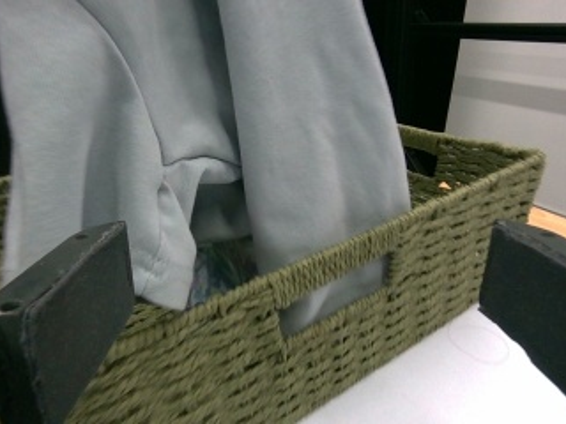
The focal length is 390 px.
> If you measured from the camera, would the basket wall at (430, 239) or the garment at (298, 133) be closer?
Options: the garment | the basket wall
the garment
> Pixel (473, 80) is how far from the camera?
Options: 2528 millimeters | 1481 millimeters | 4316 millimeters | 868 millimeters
1481 millimeters
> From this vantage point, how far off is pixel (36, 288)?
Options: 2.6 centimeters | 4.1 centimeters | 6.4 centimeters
6.4 centimeters
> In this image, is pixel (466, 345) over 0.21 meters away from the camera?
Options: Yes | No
Yes
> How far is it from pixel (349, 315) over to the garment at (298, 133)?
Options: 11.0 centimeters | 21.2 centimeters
11.0 centimeters
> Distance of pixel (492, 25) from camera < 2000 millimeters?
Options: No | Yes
Yes
